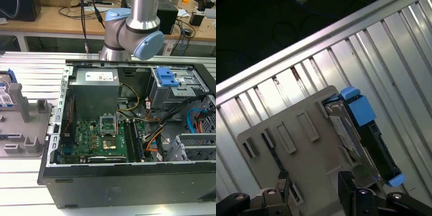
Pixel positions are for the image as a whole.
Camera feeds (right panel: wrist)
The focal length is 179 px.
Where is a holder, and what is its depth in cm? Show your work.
Location: (294, 148)
Edge pixels: (285, 108), (331, 206)
Size in the image = √((331 - 285)² + (206 - 108)²) = 108 px
Physical size ≈ 20.2 cm
Distance = focal length × physical size / size in the image = 179 × 20.2 / 108 = 33.5 cm
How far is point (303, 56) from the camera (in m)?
0.342
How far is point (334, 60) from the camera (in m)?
0.349
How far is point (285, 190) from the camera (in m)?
0.129
